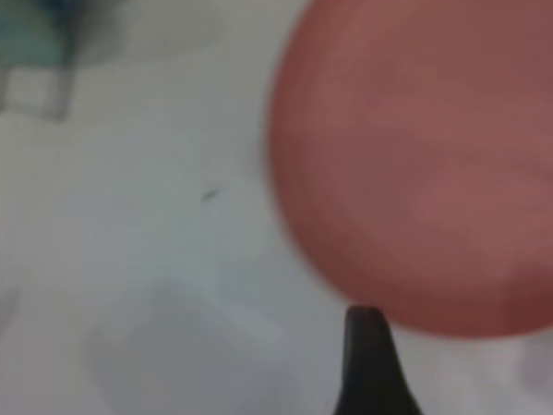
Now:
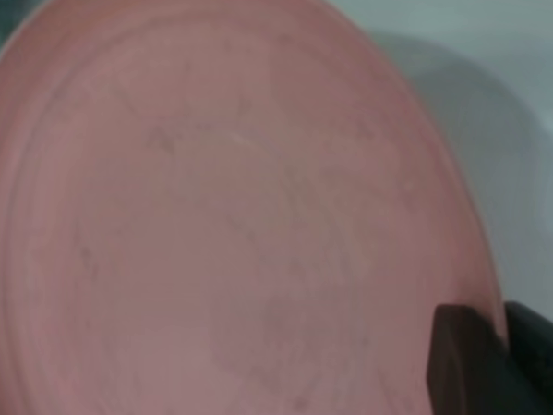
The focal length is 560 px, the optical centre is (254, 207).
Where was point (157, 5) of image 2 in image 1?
out of view
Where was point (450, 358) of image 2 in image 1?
on the gripper
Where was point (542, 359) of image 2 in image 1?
on the gripper
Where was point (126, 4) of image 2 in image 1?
out of view
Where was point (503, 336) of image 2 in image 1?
on the gripper
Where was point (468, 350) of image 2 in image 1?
on the gripper
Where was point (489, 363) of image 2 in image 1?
on the gripper
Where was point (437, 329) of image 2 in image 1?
on the gripper
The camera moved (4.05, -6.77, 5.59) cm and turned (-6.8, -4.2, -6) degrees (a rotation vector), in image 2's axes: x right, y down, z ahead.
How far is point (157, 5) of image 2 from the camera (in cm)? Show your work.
In image 1: out of view, so can't triangulate
Depth ≈ 17.2 cm
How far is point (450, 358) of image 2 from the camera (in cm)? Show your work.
In image 1: it moves with the camera, so can't triangulate
Depth ≈ 10.2 cm
